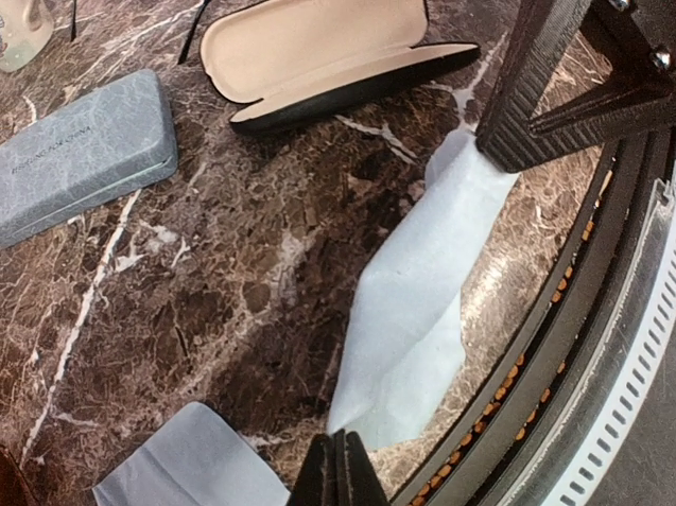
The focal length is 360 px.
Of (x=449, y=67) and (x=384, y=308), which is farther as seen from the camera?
(x=449, y=67)

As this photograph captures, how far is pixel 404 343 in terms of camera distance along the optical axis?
104 mm

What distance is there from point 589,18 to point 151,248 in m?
0.231

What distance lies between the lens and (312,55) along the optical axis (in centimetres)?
21.1

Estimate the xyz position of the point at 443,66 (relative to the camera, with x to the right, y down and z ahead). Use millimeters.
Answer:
(58, -103, 177)

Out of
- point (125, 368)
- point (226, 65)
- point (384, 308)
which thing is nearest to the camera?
point (384, 308)

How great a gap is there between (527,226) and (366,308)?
0.502 ft

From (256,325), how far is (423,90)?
0.602 feet

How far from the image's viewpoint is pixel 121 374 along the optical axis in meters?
0.175

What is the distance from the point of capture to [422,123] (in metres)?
0.219

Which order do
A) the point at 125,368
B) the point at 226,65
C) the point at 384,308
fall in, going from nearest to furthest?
the point at 384,308 → the point at 125,368 → the point at 226,65

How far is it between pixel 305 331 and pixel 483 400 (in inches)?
4.24

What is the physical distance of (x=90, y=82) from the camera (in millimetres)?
219

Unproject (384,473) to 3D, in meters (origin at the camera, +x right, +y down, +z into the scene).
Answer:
(0.026, 0.119, 0.171)

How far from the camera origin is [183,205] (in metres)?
0.199

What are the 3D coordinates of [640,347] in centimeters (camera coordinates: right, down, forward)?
(21.4, 6.6, 19.0)

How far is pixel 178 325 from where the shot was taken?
18.4 cm

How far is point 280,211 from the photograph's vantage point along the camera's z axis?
201 millimetres

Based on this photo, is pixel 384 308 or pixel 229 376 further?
pixel 229 376

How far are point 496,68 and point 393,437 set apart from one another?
0.849 feet

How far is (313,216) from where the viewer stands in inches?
7.92

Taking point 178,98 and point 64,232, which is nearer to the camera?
point 64,232

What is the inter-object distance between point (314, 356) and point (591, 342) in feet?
0.580
